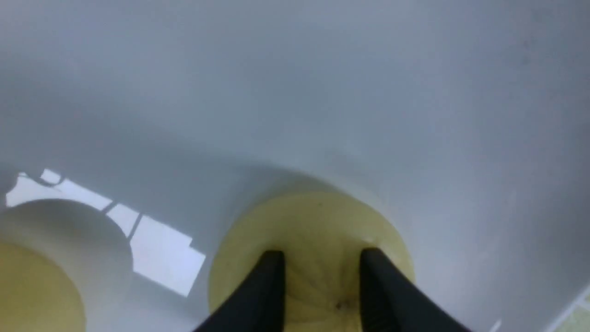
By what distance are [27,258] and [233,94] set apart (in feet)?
0.29

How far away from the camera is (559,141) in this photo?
0.13m

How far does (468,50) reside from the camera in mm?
119

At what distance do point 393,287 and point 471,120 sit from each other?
0.06m

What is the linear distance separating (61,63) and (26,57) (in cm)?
1.1

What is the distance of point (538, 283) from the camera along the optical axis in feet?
0.49

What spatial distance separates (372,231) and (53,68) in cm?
10.7

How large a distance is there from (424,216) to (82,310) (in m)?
0.12

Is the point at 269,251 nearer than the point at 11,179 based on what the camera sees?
Yes

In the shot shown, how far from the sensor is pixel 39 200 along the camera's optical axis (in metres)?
0.14

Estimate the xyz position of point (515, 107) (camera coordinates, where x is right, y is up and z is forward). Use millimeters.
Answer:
(62, 20, 124)

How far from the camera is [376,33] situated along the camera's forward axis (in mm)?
118

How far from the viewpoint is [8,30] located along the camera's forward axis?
0.402 ft

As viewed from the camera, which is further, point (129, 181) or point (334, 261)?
point (129, 181)

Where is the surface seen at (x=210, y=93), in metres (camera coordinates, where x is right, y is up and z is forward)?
(-0.028, 0.024, 0.126)

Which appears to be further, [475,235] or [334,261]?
[475,235]

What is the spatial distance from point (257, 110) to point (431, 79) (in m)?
0.05

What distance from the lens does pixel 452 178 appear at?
13.2 cm

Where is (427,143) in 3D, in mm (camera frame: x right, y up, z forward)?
(38, 9, 129)

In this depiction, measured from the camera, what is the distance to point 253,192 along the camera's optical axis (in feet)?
0.45

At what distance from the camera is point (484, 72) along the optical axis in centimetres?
12.0
